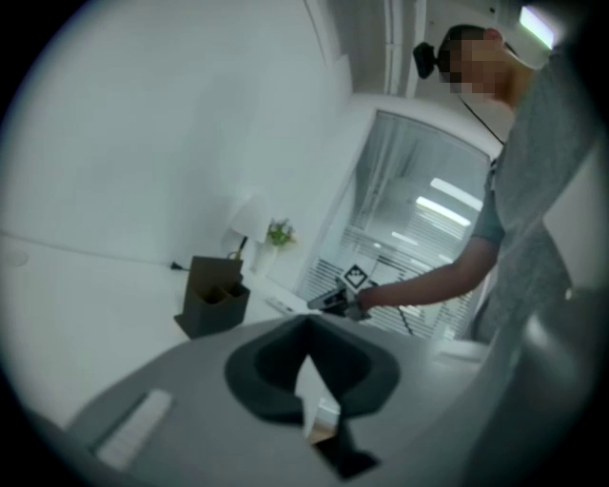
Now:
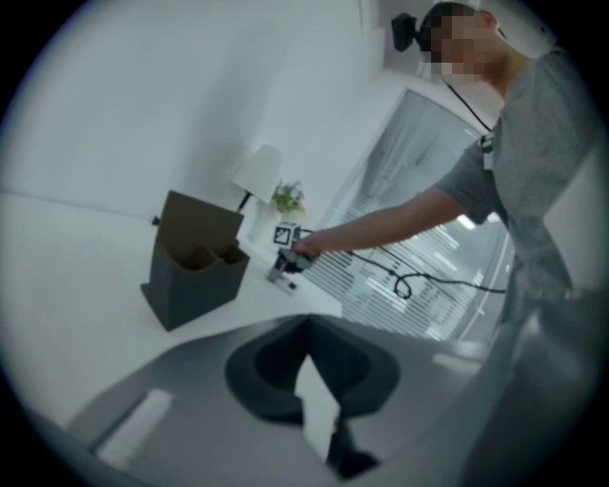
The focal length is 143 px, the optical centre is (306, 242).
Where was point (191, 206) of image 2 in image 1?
[207, 263]
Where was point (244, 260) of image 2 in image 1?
[246, 293]
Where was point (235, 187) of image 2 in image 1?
[234, 233]
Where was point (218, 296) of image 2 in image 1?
[230, 320]
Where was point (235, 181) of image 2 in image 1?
[233, 228]
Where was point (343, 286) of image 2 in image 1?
hidden
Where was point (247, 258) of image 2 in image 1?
[248, 291]
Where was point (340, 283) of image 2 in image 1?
hidden
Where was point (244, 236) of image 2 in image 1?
[246, 269]
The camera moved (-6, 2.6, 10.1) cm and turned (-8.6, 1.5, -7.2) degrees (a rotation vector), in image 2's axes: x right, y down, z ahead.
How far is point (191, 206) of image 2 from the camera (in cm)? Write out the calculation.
Match in image 1: (207, 263)
Lens distortion: too large to triangulate
Estimated depth ≈ 16.3 cm
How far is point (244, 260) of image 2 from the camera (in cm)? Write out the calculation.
Match in image 1: (246, 293)
Lens distortion: small
Without the rotation = (246, 293) rotated by (8.6, -1.5, 7.2) degrees = (239, 263)
Disparity in x = 239 - 244 = -5 px, too small to triangulate
Estimated depth ≈ 26.2 cm
